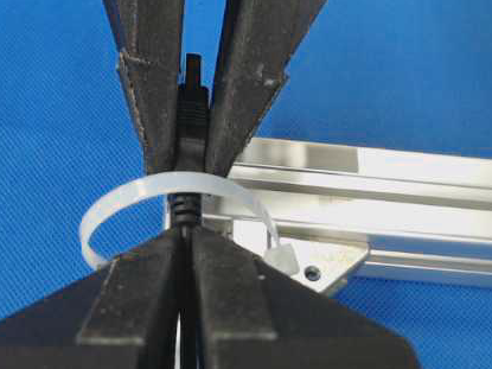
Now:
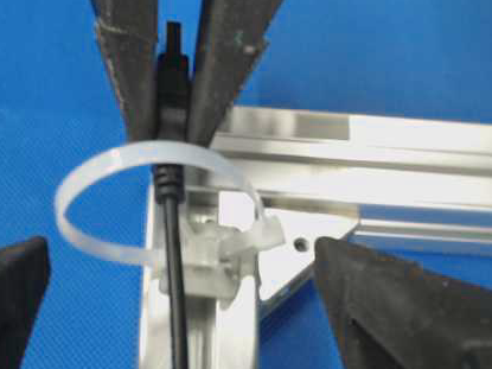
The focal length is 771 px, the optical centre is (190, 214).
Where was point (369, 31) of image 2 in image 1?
[374, 66]
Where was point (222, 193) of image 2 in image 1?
[237, 222]
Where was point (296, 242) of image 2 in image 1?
[307, 271]
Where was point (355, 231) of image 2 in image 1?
[364, 261]
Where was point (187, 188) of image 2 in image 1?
[204, 216]
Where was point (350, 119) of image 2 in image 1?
[358, 151]
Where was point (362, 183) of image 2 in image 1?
[371, 214]
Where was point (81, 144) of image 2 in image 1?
[95, 169]
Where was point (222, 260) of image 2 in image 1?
hidden
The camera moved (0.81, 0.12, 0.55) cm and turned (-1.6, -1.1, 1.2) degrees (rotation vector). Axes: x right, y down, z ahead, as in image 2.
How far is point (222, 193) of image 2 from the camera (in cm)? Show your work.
In image 1: (237, 222)
Lens distortion: small
With the camera's turn undone = (237, 222) rotated by (1.6, 1.1, -1.2) degrees = (252, 199)
Disparity in x = 252 - 222 = 30 px
Pixels from centre = 252 - 190 = 62 px
Depth = (focal length * move right - pixels from centre * move ahead) / disparity = (771 * 0.81 - 62 * 0.55) / 30 = (624.51 - 34.1) / 30 = 590.41 / 30 = 19.7 cm
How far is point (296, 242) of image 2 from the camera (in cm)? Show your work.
In image 1: (307, 271)
Lens distortion: small
With the camera's turn undone = (307, 271) rotated by (1.6, 1.1, -1.2) degrees = (323, 247)
Disparity in x = 323 - 296 = 27 px
Pixels from centre = 323 - 190 = 133 px
Depth = (focal length * move right - pixels from centre * move ahead) / disparity = (771 * 0.81 - 133 * 0.55) / 27 = (624.51 - 73.15) / 27 = 551.36 / 27 = 20.4 cm
